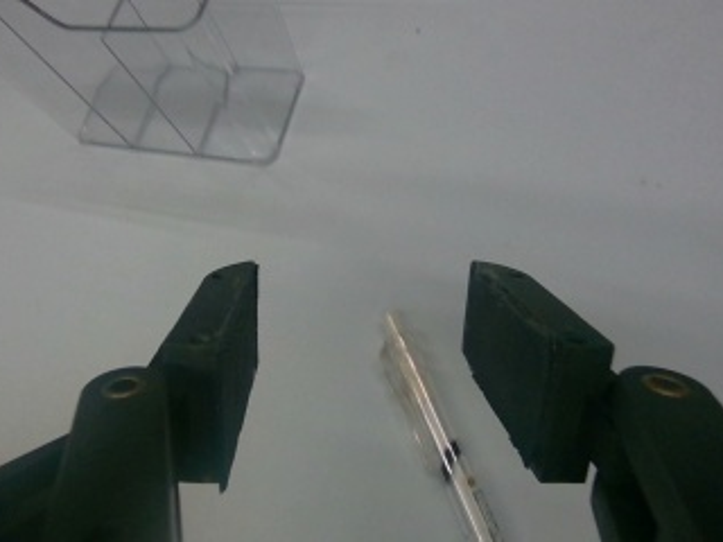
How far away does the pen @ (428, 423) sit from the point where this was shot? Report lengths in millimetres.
192 mm.
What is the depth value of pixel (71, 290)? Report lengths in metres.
0.238 m.
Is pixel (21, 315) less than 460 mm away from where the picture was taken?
Yes.
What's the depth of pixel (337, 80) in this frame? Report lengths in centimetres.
26.3 cm.
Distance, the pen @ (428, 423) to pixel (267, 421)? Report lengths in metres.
0.065 m.
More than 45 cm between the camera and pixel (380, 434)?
No.
